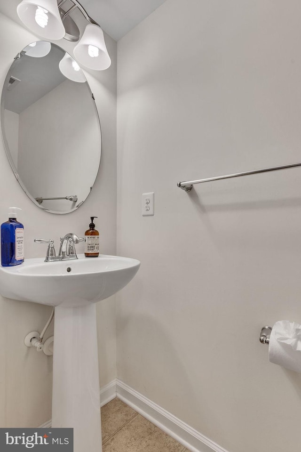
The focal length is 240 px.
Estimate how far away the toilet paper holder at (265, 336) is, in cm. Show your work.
Edge pixels: (267, 325), (263, 344)
Real size ≈ 6.5 cm
Size in the image = sqrt((267 - 263)^2 + (344 - 325)^2) = 19 px
Depth = focal length * real size / size in the image = 240 * 6.5 / 19 = 82.1 cm
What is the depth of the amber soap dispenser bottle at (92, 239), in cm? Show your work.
Edge pixels: (92, 216), (92, 257)
Real size ≈ 20.2 cm
Size in the image = 257 - 216 = 41 px
Depth = focal length * real size / size in the image = 240 * 20.2 / 41 = 118.2 cm
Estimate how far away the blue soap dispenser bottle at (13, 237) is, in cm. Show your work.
Edge pixels: (12, 207), (12, 266)
Real size ≈ 22.0 cm
Size in the image = 266 - 207 = 59 px
Depth = focal length * real size / size in the image = 240 * 22.0 / 59 = 89.5 cm
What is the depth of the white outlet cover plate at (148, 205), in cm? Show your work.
Edge pixels: (148, 192), (148, 216)
Real size ≈ 12.6 cm
Size in the image = 216 - 192 = 24 px
Depth = focal length * real size / size in the image = 240 * 12.6 / 24 = 126.0 cm
